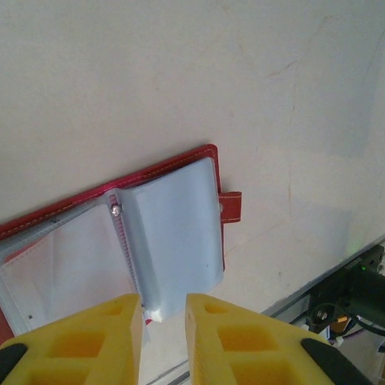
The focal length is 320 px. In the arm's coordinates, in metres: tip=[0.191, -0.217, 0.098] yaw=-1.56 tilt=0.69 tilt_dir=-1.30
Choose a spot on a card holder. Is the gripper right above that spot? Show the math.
Card holder: at (94, 256)
Where the gripper would land: (65, 234)
Offset right in the picture ≈ 0.014 m
Offset up in the picture ≈ -0.016 m
Picture right, in the arm's axes = (cos(yaw), sin(yaw)) = (cos(-1.56), sin(-1.56)) = (0.011, -1.000)
Picture up, in the arm's axes = (-sin(yaw), cos(yaw)) = (1.000, 0.011)
Move = offset right × picture right + offset up × picture up = 0.014 × (0.011, -1.000) + (-0.016) × (1.000, 0.011) = (-0.016, -0.014) m
Target = tip + move = (0.191, -0.217) + (-0.016, -0.014) = (0.175, -0.231) m
Distance to move = √((-0.016)² + (-0.014)²) = 0.021 m
Lined up (within 0.02 m)? 0.021 ≥ 0.02, so no
